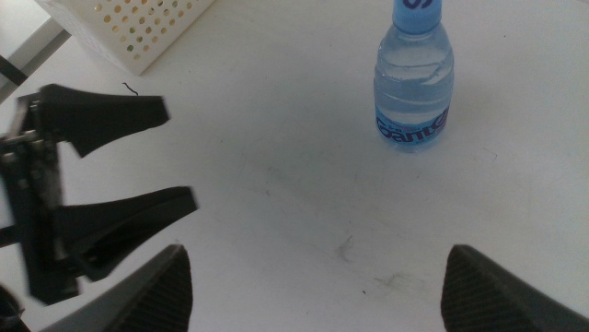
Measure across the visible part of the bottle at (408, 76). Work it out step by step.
Actual size ≈ 5.8 cm
Opposite edges: (375, 76), (453, 76)
Apparent size = 453 - 375 = 78 px
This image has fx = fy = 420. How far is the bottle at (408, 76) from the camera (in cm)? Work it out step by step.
Distance = focal length * actual size / apparent size = 420 * 5.8 / 78 = 31.2 cm
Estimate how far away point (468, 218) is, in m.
0.367
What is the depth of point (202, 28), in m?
0.527
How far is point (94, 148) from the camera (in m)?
0.288
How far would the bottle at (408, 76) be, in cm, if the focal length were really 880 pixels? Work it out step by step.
Distance = focal length * actual size / apparent size = 880 * 5.8 / 78 = 65.4 cm
